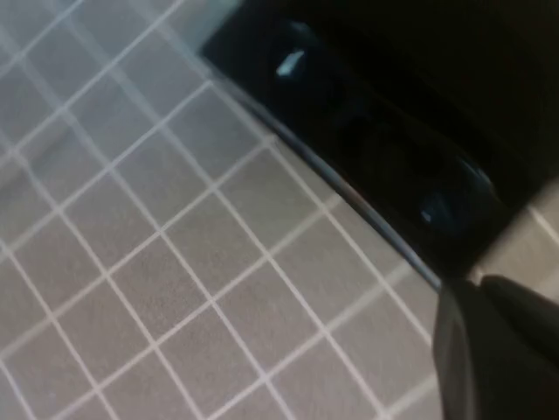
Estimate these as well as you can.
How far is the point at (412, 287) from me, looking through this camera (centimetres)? 28
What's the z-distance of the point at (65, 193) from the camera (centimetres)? 32
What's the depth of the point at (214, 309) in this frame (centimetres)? 30
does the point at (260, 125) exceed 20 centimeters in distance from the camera yes
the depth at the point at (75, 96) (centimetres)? 33
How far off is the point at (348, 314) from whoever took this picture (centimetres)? 29
